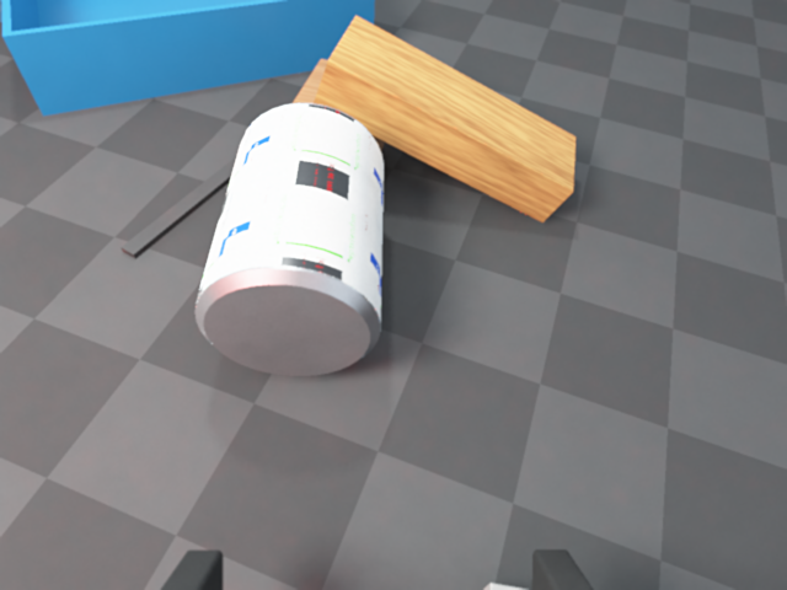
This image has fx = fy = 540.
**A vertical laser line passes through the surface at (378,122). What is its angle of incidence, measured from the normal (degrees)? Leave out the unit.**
90

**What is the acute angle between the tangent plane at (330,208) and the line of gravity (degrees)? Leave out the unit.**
66

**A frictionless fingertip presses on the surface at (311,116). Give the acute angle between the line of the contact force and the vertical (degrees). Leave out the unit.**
4

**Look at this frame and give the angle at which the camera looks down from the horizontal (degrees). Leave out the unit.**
52

